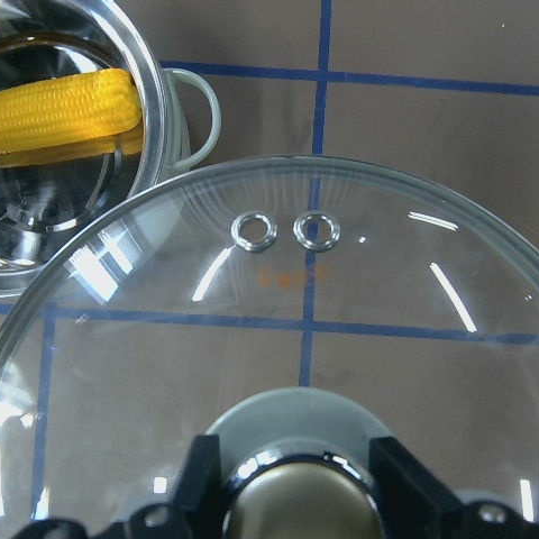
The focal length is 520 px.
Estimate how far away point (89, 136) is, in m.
0.41
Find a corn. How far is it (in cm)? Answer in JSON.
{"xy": [80, 107], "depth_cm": 39.0}
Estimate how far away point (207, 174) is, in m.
0.22
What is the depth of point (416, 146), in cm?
49.1
